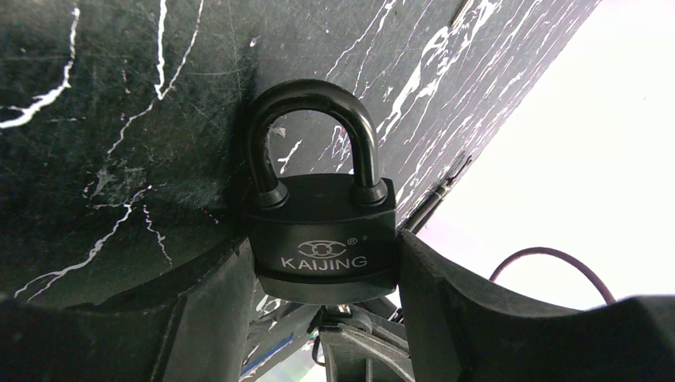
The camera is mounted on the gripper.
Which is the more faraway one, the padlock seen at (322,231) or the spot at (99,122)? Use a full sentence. Of the padlock seen at (322,231) and the spot at (99,122), the more distant from the viewpoint is the padlock seen at (322,231).
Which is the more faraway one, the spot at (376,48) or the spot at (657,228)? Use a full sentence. Of the spot at (376,48) and the spot at (657,228), the more distant from the viewpoint is the spot at (657,228).
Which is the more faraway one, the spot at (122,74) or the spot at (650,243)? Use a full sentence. Of the spot at (122,74) and the spot at (650,243), the more distant from the viewpoint is the spot at (650,243).
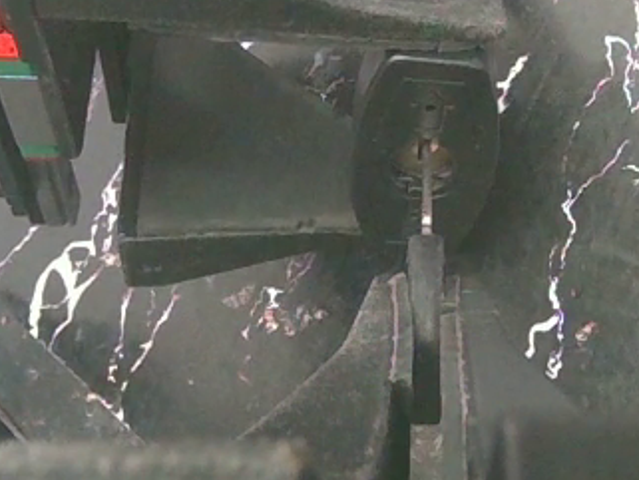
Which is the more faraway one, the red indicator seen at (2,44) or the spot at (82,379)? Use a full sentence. Of the red indicator seen at (2,44) and the spot at (82,379), the more distant from the viewpoint is the spot at (82,379).
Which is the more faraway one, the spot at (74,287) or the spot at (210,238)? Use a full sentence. Of the spot at (74,287) and the spot at (210,238), the more distant from the viewpoint is the spot at (74,287).
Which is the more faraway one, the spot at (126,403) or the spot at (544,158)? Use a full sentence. Of the spot at (126,403) and the spot at (544,158), the more distant from the viewpoint is the spot at (126,403).
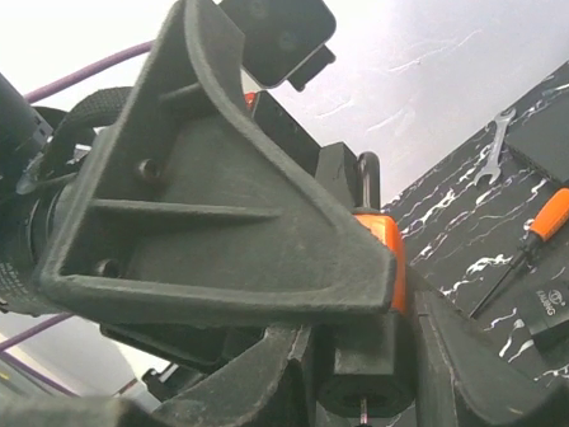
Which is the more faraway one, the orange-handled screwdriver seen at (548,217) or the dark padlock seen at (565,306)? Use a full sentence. Of the orange-handled screwdriver seen at (548,217) and the dark padlock seen at (565,306), the more distant from the viewpoint is the orange-handled screwdriver.
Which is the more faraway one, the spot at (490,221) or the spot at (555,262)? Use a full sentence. Of the spot at (490,221) and the spot at (555,262), the more distant from the viewpoint is the spot at (490,221).
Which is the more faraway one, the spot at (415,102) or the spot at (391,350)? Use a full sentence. Of the spot at (415,102) and the spot at (391,350), the more distant from the viewpoint is the spot at (415,102).
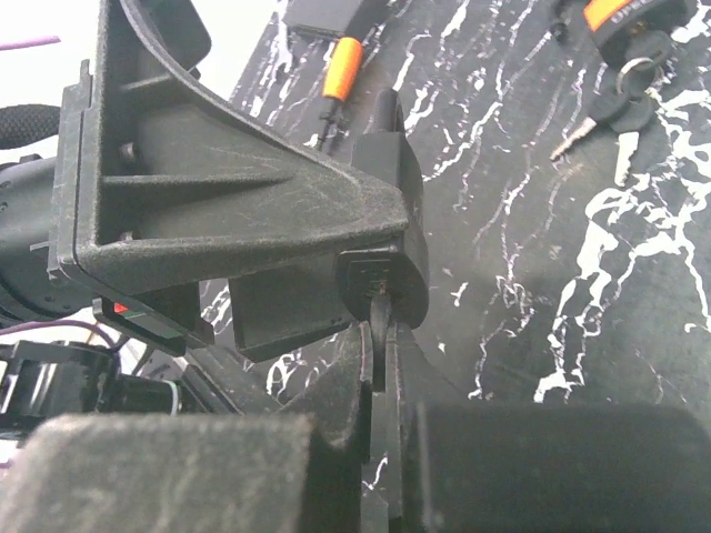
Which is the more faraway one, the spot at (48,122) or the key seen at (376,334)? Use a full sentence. Of the spot at (48,122) and the key seen at (376,334), the more distant from the viewpoint is the spot at (48,122).
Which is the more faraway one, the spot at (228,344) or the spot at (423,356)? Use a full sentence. Of the spot at (228,344) and the spot at (423,356), the more distant from the viewpoint is the spot at (228,344).
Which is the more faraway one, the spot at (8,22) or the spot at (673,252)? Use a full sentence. Of the spot at (8,22) and the spot at (673,252), the more distant from the viewpoint is the spot at (8,22).
